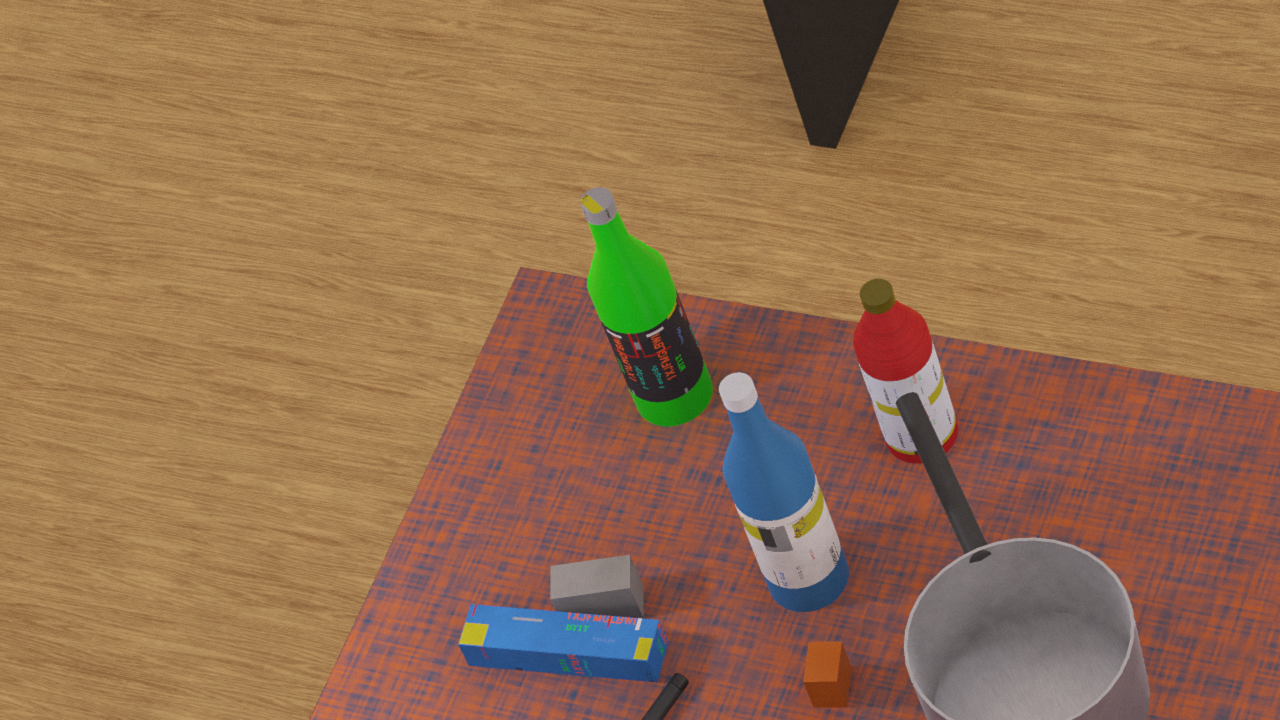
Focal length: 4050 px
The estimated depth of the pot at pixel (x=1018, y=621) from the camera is 3.62 m.
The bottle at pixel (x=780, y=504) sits 3.55 m from the camera.
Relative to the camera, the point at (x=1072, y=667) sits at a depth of 3.57 m.
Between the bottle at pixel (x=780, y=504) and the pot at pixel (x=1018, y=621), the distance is 0.25 m.
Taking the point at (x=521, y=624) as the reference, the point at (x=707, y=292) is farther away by 1.39 m.
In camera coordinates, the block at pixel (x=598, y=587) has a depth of 3.69 m.
